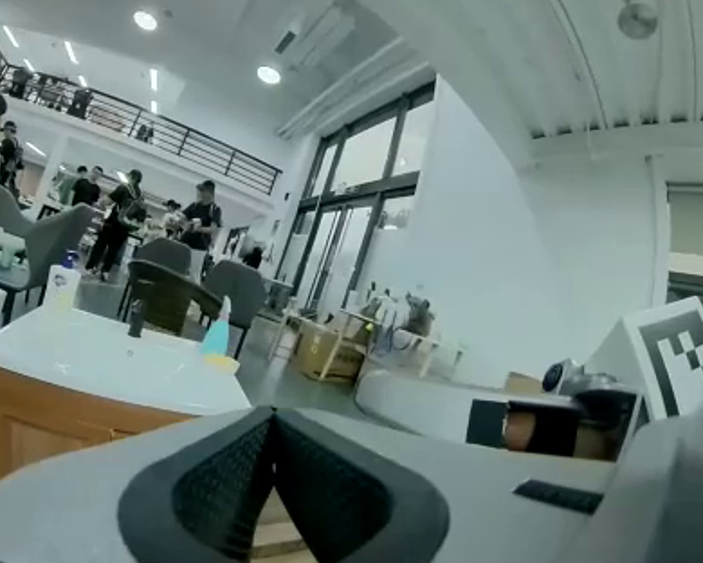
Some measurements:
- how far away is pixel (292, 369) from the camera in this shot
Report lengths in meters. Tell me briefly.
- The camera is 2.65 metres from pixel (292, 369).
- Which is farther out, pixel (150, 163) or pixel (100, 403)? Tell me briefly.
- Farther: pixel (150, 163)
- Quick one: depth of pixel (301, 295), in meters? Tell me briefly.
- Maybe 4.92 metres.
- Quick one: depth of pixel (428, 264), in meters? Tell me briefly.
- Roughly 2.89 metres from the viewpoint.
- Based on this photo, what's the distance between pixel (428, 103) and pixel (301, 295), in meters? Tell me briefly.
- It comes to 3.83 metres.
- Where along the depth axis is pixel (428, 103), counting from the camera, in meters? Tell me briefly.
- Its depth is about 3.89 metres.
- Kindly provide the distance between pixel (292, 369) and pixel (428, 264). Report lengths in meters. Tell me briefly.
- I get 1.74 metres.
- the depth at pixel (260, 56), in meters? Tell me briefly.
- About 4.41 metres from the camera.
